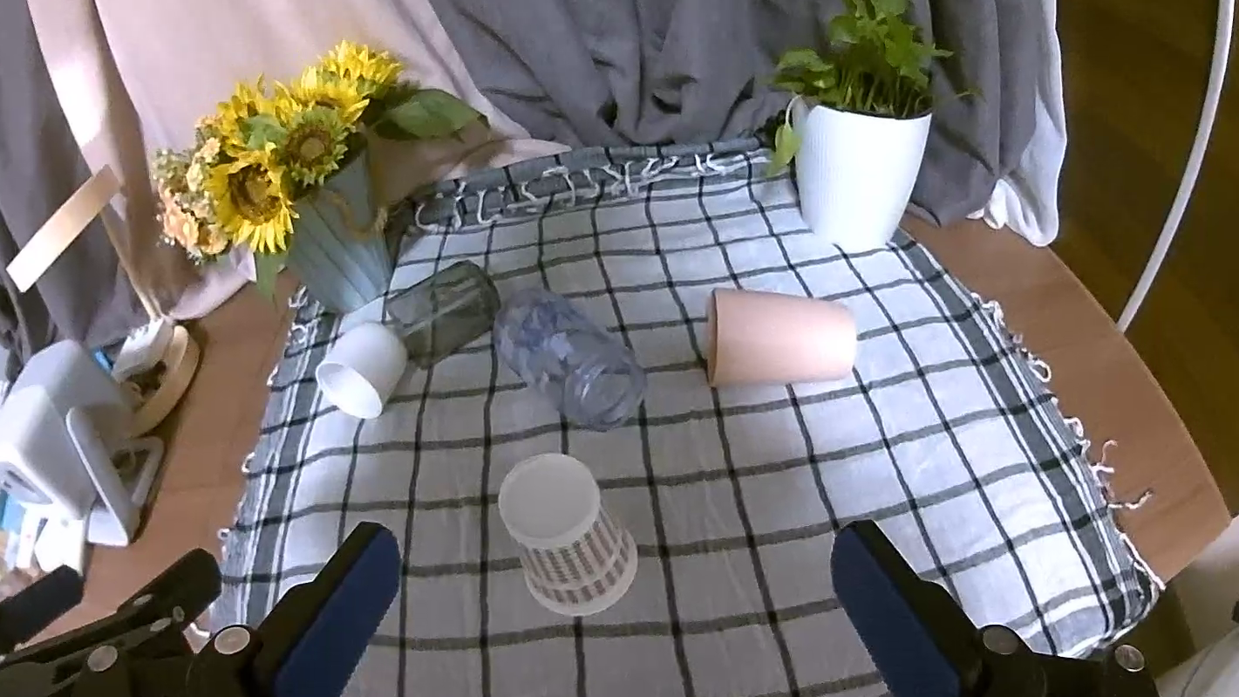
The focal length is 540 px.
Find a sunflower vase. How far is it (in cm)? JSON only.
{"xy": [318, 208], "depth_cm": 44.4}
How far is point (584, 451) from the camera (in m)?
0.396
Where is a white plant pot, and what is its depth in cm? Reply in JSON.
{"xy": [859, 175], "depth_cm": 44.5}
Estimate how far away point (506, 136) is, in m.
0.636
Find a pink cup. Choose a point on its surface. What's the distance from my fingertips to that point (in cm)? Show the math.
Where the fingertips would meet: at (617, 520), depth ≈ 12.9 cm
Pink cup: at (781, 336), depth ≈ 36.8 cm
Forward = object depth - fingertip depth = 36.8 - 12.9 = 23.9 cm
Right of the fingertips ≈ 11.8 cm
Down from the fingertips ≈ -6.2 cm
Distance = √(forward² + right² + down²) = √(23.9² + 11.8² + (-6.2)²) = 27.4 cm
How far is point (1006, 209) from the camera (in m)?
0.507
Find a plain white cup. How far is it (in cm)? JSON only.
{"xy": [364, 369], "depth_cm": 40.8}
